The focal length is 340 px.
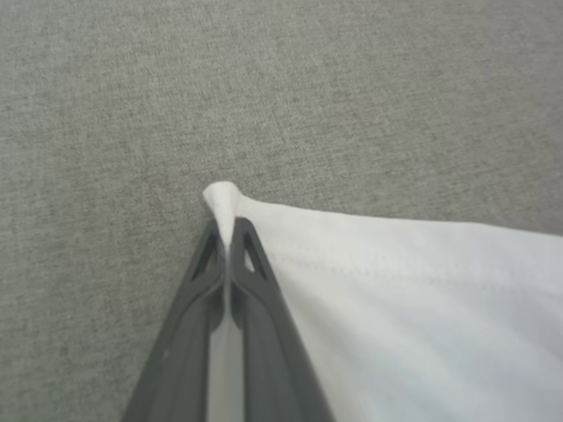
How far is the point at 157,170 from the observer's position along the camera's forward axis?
0.093 m

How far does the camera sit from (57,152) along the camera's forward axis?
3.49 inches

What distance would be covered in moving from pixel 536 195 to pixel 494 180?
0.043ft

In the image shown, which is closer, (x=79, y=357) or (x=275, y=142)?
(x=79, y=357)

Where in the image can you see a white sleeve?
(440,315)

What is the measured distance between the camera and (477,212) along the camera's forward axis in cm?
11.1

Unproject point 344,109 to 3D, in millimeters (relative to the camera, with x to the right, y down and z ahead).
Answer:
(19, -32, 109)

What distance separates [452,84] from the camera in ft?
0.393

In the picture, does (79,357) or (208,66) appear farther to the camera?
(208,66)

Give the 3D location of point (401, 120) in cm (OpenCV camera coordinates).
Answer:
(3.6, -2.8, 11.2)

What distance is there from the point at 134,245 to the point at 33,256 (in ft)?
0.088

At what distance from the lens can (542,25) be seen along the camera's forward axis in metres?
0.135

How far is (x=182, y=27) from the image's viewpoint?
108 mm

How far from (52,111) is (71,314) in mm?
60

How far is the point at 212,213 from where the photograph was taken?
9.3 cm

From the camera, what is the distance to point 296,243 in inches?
3.97

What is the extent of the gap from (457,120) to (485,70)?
25 millimetres

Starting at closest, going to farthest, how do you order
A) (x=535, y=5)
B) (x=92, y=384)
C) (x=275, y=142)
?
(x=92, y=384) → (x=275, y=142) → (x=535, y=5)
